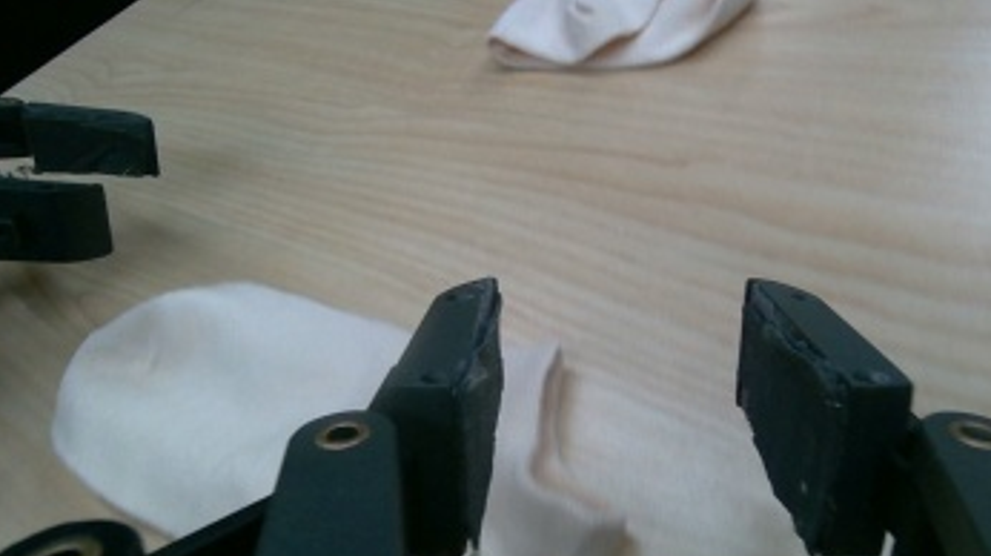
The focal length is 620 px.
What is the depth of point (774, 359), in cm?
8.7
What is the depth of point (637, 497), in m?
0.143
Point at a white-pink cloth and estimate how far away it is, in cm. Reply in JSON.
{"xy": [617, 10], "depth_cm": 24.6}
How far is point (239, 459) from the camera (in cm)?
16.9
